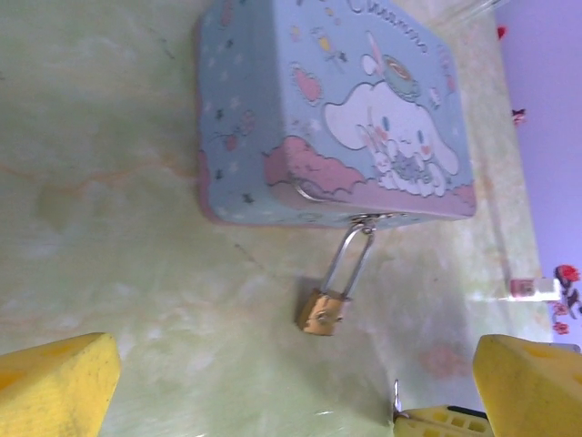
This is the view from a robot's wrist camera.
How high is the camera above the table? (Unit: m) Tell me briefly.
The camera is 0.170m above the table.
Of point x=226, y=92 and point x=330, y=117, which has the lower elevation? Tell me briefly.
The one that's lower is point x=226, y=92.
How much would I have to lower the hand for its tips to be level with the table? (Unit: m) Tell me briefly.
The tool tip's height over the table is 0.096m.
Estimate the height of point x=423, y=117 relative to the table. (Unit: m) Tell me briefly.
Measured up from the table, point x=423, y=117 is at 0.075m.
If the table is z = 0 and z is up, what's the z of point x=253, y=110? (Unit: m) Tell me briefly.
Relative to the table, the height of point x=253, y=110 is 0.055m.
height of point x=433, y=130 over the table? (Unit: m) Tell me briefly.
Measured up from the table, point x=433, y=130 is at 0.074m.
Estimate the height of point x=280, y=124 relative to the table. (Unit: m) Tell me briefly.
Measured up from the table, point x=280, y=124 is at 0.072m.
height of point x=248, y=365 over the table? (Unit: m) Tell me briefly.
Point x=248, y=365 is 0.000m above the table.
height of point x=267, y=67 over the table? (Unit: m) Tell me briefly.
Relative to the table, the height of point x=267, y=67 is 0.067m.
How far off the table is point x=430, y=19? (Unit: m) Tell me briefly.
Point x=430, y=19 is 0.000m above the table.
